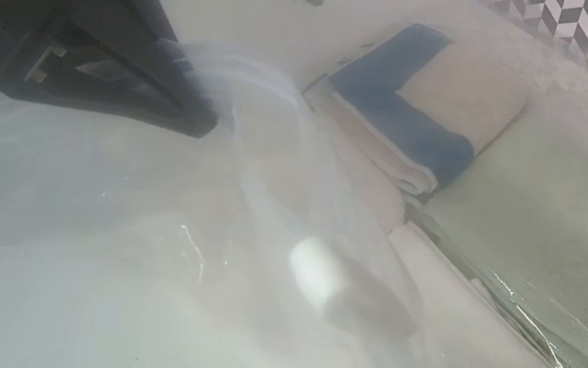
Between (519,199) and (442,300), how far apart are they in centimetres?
12.5

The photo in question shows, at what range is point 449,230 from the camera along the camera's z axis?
41.6 centimetres

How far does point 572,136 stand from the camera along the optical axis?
0.482 metres

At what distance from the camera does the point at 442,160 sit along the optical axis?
46.2cm

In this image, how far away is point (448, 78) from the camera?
53.3cm

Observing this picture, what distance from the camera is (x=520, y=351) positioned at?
1.170ft

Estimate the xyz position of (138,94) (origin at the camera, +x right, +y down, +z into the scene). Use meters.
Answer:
(-0.064, -0.036, 0.224)

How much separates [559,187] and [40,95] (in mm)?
417

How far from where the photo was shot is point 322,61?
566 mm

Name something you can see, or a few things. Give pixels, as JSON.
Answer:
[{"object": "white blob", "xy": [315, 273]}]

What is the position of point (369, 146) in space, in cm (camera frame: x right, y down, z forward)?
(7.4, -3.4, 47.3)

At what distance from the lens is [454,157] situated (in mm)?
464

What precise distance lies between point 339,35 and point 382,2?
0.094 m

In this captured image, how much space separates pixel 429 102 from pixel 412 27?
125mm

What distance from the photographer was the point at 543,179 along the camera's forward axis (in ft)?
1.468
